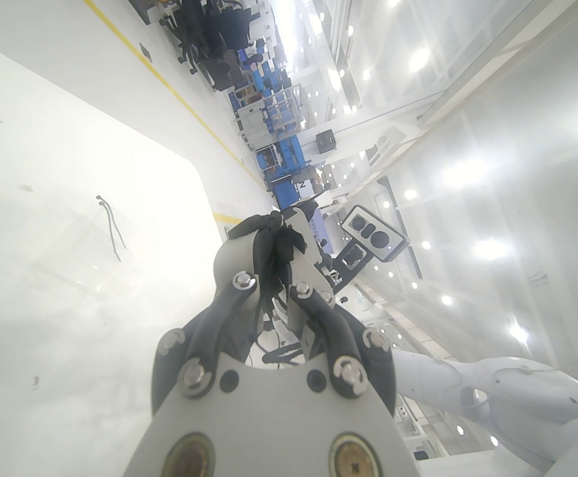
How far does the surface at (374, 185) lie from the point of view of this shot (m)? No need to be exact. 6.7m
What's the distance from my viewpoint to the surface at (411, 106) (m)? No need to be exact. 4.8m
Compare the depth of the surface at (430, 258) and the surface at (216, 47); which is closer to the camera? The surface at (216, 47)
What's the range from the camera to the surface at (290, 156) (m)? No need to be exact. 5.7m
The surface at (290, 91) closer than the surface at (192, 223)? No
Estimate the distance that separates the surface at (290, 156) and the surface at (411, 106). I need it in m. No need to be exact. 3.0m
